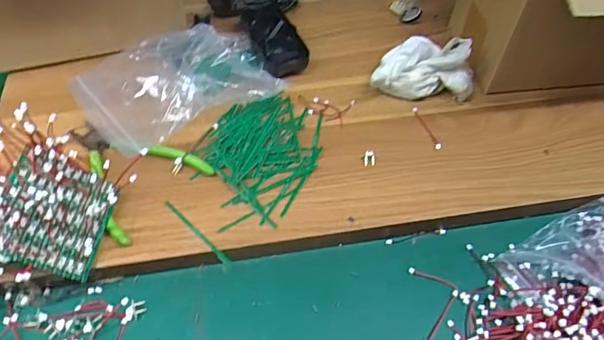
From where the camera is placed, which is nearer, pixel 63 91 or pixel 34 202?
pixel 34 202

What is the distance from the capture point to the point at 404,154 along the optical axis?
0.47 metres

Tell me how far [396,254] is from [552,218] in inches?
6.25

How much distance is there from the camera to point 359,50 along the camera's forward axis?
1.834 feet

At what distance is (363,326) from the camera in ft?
1.31

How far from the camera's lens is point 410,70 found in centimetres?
49.4

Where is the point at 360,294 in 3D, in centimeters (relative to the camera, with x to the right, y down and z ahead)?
(5.1, 10.9, 41.4)

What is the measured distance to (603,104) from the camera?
1.719ft

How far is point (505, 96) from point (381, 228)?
0.22m

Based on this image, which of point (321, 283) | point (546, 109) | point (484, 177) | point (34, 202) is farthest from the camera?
point (546, 109)

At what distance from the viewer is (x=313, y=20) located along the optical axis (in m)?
0.59

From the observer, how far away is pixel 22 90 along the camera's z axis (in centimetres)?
51.8

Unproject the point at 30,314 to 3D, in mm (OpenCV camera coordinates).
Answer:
(-224, 119, 391)

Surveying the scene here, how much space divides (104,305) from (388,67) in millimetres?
359

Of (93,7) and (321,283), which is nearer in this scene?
(321,283)

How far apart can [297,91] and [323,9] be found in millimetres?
151

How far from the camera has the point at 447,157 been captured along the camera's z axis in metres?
0.47

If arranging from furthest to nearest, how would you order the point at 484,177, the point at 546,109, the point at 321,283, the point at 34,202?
the point at 546,109 → the point at 484,177 → the point at 321,283 → the point at 34,202

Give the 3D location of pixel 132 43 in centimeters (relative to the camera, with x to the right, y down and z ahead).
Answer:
(-19.0, -14.1, 53.1)

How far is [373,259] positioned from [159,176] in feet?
0.70

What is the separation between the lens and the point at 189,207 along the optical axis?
429mm

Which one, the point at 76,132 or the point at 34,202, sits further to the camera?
the point at 76,132

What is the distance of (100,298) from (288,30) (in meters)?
0.35
